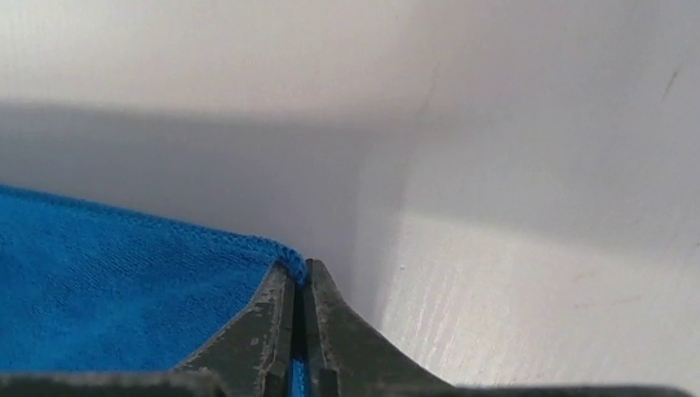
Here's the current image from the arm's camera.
What distance is point 642,273 from the camera at?
Answer:
14.5 centimeters
What distance is point 484,30 from the camera at?
Answer:
13.6 centimeters
What distance is point 195,150 from the camera at?
Answer:
17.3 centimeters
What distance is point 663,10 from the camera at?
Answer:
12.5 centimeters
What distance is point 353,135 from the camera at?
Answer:
15.5 centimeters
What distance is point 195,51 from the camera at?
Answer:
16.1 centimeters
How far off is point 85,214 from whoever took this picture?
Answer:
17.3 centimeters
